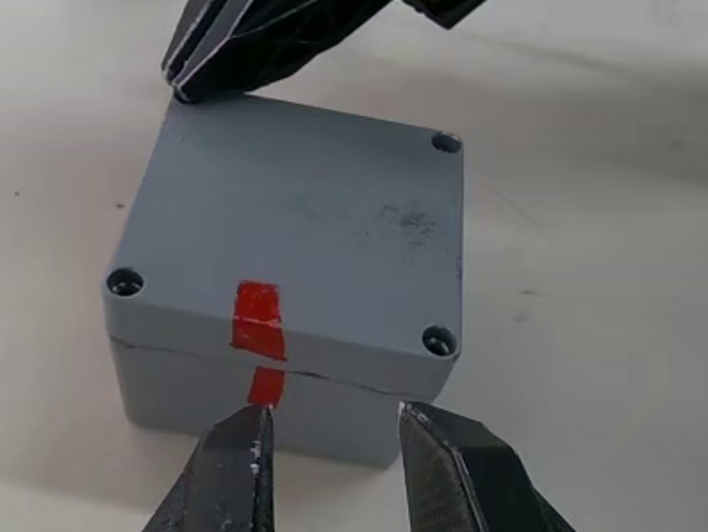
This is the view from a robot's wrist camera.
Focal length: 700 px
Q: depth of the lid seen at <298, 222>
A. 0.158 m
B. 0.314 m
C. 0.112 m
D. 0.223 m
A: A
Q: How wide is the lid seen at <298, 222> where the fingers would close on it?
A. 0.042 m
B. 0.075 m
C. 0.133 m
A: B
